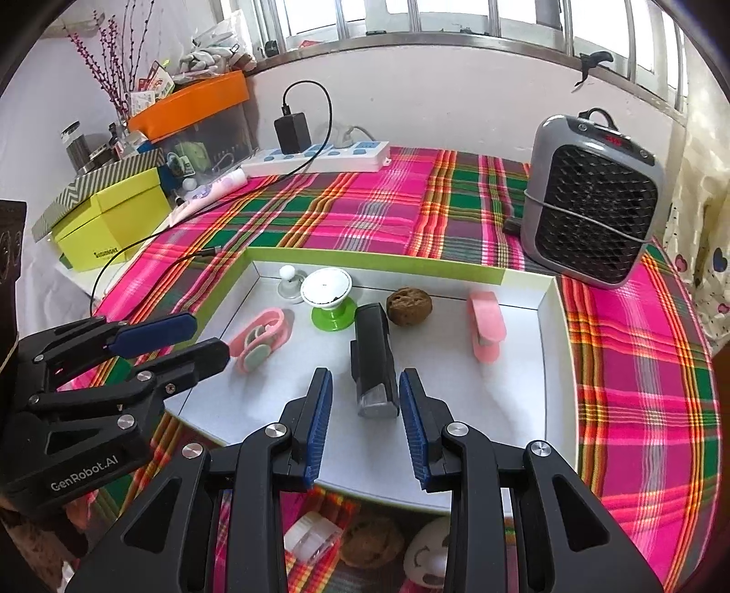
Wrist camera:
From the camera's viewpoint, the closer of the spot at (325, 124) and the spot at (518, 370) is the spot at (518, 370).
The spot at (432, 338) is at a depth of 7.1 in.
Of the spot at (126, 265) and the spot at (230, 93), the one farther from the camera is the spot at (230, 93).
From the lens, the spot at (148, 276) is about 11.2 in away.
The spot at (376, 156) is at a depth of 13.7 in.
